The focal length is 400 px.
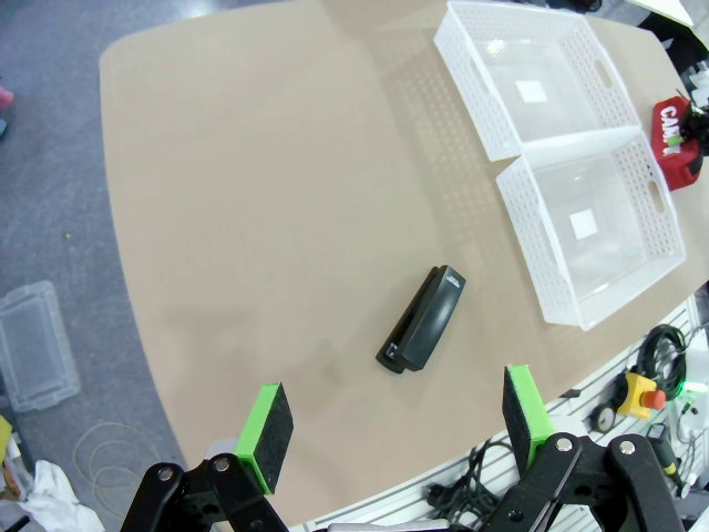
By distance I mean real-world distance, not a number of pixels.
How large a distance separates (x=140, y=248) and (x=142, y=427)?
988 millimetres

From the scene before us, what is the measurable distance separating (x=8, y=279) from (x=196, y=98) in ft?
3.994

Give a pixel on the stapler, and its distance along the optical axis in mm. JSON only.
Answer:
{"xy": [423, 319], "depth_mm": 378}

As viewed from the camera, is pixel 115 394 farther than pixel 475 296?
Yes

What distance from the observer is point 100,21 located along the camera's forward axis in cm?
123.4

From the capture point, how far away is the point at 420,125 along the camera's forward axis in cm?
46.0

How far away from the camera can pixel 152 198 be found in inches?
14.62

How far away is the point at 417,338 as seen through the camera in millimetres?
371

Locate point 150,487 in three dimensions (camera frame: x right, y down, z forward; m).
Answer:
(-0.053, 0.055, 0.083)

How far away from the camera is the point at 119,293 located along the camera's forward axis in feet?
3.676

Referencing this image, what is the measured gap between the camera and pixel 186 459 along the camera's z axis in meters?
0.344

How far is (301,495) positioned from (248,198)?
310 millimetres

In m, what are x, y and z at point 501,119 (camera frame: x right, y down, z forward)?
(0.167, -0.175, 0.418)

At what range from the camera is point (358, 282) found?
0.414m

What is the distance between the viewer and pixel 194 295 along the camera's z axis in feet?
1.216

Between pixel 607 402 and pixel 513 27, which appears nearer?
pixel 513 27

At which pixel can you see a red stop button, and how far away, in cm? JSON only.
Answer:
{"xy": [640, 394], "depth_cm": 59.9}

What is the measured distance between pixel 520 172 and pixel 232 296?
0.340m

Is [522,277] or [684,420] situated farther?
[684,420]
